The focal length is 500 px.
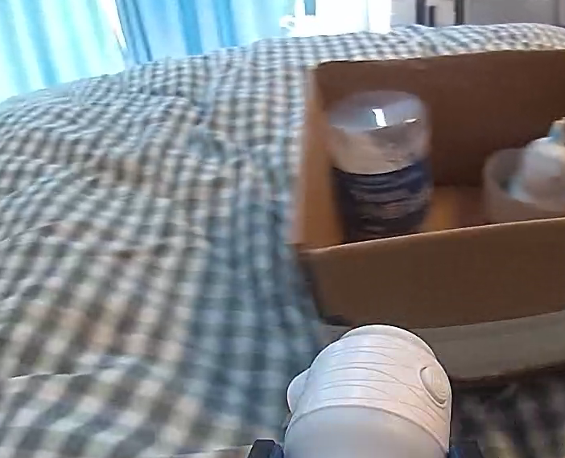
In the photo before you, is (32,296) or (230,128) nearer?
(32,296)

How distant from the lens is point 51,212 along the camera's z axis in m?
0.31

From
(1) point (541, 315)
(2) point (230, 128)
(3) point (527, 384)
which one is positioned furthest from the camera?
(2) point (230, 128)

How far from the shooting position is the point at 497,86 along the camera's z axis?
30.8cm

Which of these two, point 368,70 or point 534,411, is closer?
point 534,411

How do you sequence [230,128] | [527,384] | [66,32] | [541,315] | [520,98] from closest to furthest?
1. [541,315]
2. [527,384]
3. [520,98]
4. [230,128]
5. [66,32]

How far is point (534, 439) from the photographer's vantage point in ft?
0.66

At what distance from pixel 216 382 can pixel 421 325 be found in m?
0.10

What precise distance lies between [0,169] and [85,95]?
260mm

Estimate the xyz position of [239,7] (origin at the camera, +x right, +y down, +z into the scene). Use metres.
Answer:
(-0.230, -1.040, 2.154)

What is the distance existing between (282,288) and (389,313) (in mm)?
118

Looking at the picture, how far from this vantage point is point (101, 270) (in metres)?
0.27

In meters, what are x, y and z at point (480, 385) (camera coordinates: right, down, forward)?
(0.097, 0.075, 0.220)

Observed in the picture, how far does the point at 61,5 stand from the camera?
1.50 metres

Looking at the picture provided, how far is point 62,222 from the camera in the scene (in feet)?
0.99

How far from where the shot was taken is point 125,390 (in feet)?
0.65

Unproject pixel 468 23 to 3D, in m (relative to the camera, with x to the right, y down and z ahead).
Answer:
(0.688, -0.852, 1.764)

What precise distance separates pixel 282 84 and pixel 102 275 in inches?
12.63

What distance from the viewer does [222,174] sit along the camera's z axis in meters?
0.40

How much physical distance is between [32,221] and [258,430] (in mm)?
207

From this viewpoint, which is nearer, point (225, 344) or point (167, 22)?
point (225, 344)

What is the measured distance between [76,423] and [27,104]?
528 mm

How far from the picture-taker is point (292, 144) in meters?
0.42
